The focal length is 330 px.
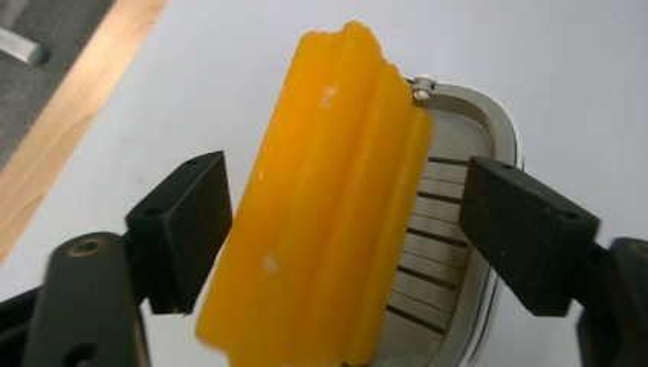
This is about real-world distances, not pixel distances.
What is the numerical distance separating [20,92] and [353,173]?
59.41 inches

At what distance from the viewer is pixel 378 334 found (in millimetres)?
130

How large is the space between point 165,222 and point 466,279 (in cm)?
10.5

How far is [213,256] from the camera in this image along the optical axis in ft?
0.30

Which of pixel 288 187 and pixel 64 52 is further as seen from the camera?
pixel 64 52

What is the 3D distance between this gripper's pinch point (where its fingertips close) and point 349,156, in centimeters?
0.5

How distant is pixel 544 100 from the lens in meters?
0.18

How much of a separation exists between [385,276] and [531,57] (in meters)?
0.16

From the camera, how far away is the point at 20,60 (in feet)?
3.84

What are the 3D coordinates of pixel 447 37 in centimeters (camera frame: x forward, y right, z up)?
(20.0, 7.4, 8.9)

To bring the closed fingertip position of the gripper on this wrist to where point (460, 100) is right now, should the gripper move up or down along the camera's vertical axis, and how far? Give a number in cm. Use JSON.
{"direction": "up", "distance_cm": 3.0}

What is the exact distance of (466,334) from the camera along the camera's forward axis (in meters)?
0.12

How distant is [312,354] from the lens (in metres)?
0.10

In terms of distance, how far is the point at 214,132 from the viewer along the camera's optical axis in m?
0.21

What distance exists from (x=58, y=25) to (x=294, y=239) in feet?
5.12

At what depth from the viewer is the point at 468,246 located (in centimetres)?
13.2

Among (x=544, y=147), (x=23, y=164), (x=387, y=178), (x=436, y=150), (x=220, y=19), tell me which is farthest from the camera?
(x=23, y=164)

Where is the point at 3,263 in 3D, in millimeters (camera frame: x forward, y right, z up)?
(205, -199, -50)

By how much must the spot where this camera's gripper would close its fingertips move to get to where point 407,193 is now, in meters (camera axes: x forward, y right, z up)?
(0.027, 0.029, -0.009)

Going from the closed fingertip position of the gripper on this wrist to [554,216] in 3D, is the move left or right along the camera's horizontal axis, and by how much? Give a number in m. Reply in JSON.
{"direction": "right", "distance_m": 0.046}

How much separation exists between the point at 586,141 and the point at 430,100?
0.331ft

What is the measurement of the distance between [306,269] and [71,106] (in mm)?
265

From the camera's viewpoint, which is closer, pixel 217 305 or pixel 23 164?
pixel 217 305

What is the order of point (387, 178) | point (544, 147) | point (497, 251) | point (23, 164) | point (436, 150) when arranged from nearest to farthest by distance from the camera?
1. point (497, 251)
2. point (387, 178)
3. point (436, 150)
4. point (544, 147)
5. point (23, 164)

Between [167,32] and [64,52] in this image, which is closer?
[167,32]

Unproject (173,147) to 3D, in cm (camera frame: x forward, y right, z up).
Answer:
(20.8, -9.5, 2.3)

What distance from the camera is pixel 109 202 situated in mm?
205
